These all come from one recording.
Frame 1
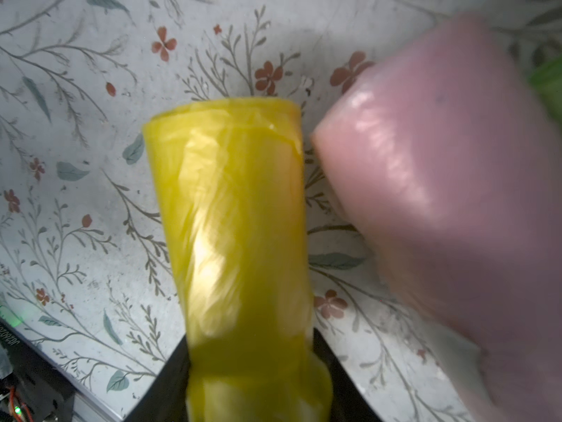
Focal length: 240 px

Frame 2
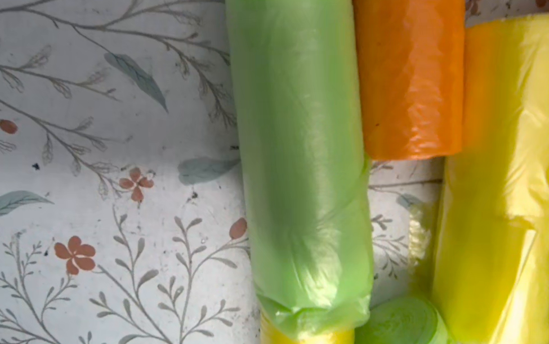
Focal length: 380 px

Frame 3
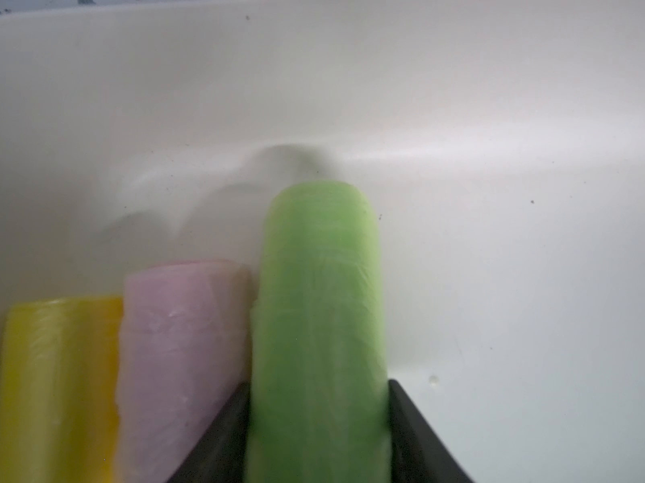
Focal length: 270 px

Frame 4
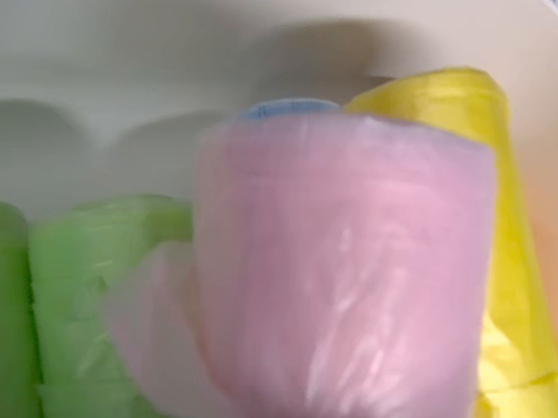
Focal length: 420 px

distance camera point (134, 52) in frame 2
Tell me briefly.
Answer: Depth: 0.173 m.
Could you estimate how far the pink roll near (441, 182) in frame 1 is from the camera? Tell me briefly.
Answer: Estimated at 0.058 m.
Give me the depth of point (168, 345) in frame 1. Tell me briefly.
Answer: Depth: 0.155 m.
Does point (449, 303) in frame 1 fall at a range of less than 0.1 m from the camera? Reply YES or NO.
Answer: YES.
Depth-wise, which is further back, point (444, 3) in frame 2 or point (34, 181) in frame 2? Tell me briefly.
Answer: Looks like point (34, 181) in frame 2.
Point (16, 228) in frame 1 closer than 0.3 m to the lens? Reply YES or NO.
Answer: YES.
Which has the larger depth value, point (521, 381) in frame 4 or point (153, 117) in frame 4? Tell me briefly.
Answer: My answer is point (153, 117) in frame 4.
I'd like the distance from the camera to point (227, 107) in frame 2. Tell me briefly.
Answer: I'd say 0.181 m.
